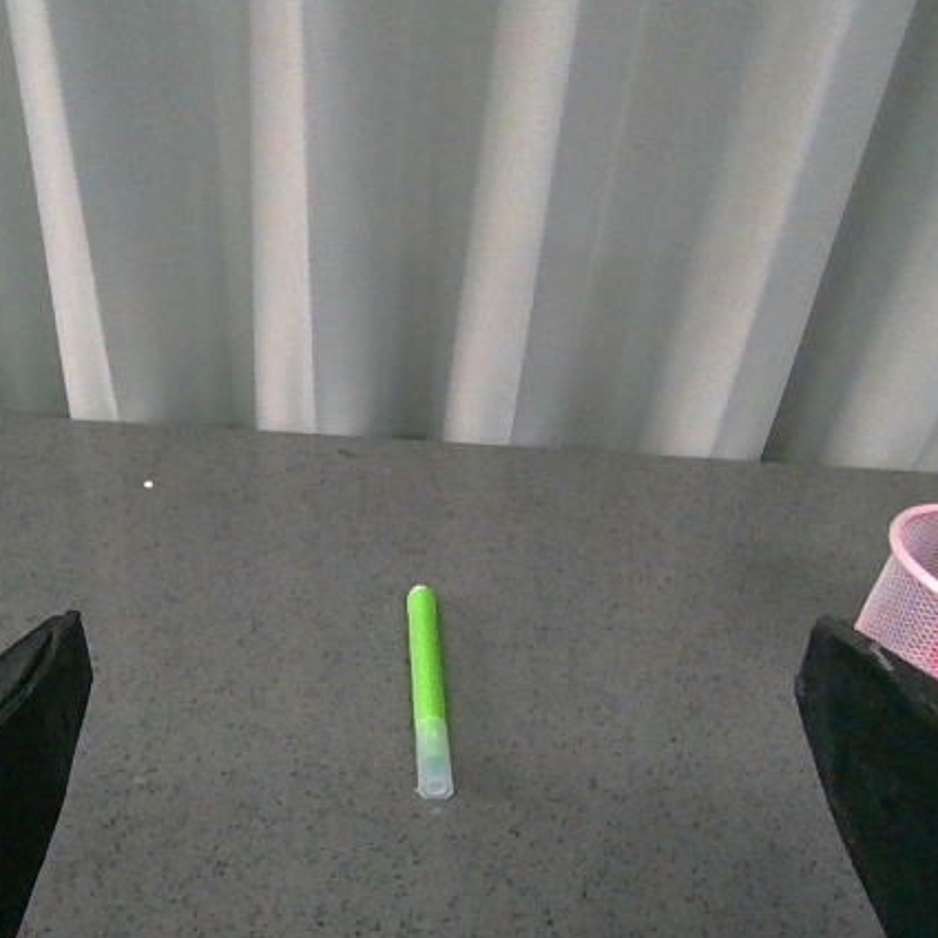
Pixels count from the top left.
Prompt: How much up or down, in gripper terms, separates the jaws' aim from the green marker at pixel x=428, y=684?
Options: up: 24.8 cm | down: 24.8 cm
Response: down: 24.8 cm

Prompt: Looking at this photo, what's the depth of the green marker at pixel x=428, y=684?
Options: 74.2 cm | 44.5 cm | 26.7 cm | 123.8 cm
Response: 44.5 cm

